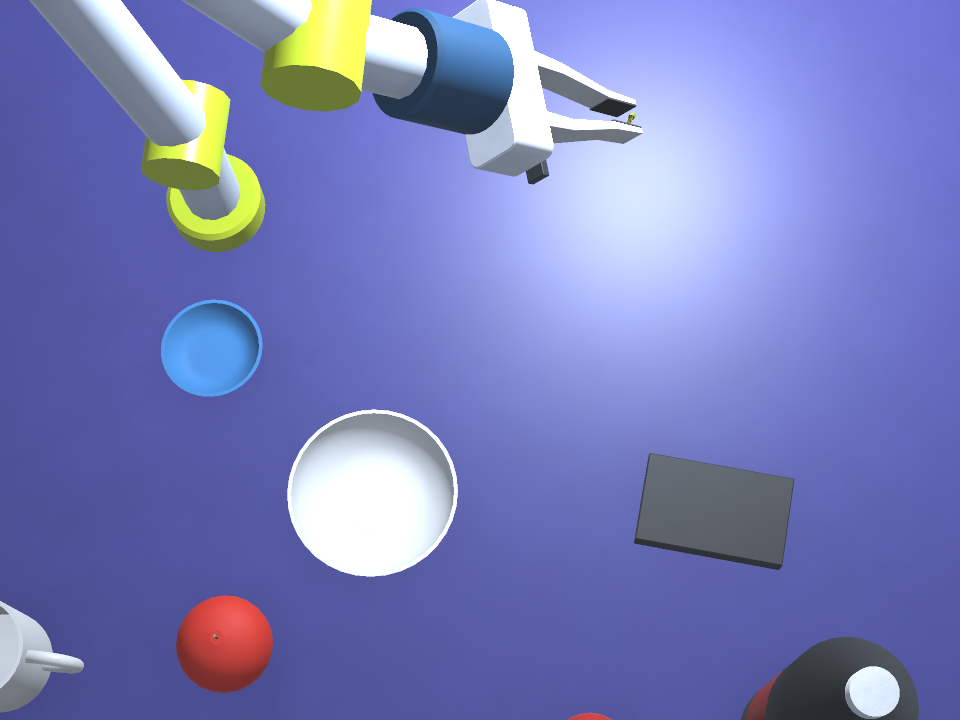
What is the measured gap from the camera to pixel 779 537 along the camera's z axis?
133.1cm

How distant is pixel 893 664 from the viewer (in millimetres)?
1073

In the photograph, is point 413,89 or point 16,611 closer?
point 413,89

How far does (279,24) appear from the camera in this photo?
0.980m

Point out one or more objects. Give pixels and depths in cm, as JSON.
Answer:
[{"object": "box", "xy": [714, 511], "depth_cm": 133.9}, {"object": "bottle", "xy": [838, 686], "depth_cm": 103.7}]

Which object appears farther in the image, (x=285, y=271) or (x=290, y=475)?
(x=285, y=271)

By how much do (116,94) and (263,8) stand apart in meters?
0.258

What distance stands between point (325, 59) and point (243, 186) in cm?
45.3

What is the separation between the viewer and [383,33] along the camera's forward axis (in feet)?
3.361

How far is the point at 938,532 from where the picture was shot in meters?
1.349

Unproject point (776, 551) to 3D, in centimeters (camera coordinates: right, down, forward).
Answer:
(23.5, 15.2, 132.8)

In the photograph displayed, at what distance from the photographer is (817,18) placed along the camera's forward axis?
149.1 cm

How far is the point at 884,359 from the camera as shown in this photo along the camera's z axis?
1394 millimetres

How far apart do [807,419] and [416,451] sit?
0.324m

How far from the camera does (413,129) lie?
146.9 cm

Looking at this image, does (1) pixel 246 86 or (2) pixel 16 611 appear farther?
(1) pixel 246 86

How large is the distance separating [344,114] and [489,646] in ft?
1.589

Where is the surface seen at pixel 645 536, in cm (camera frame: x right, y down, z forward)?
(13.2, 14.1, 133.4)
